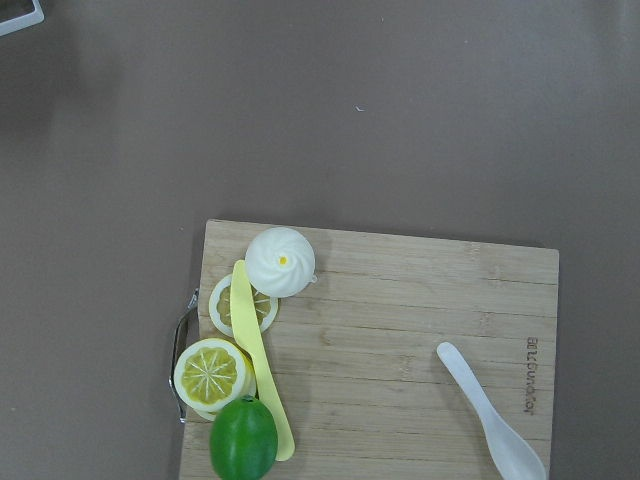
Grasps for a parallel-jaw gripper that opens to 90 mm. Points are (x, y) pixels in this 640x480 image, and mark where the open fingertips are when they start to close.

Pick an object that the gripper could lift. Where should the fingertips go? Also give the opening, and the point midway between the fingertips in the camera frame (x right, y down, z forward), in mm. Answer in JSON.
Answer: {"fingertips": [[236, 245], [322, 280]], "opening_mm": 81, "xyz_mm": [-35, 18, 407]}

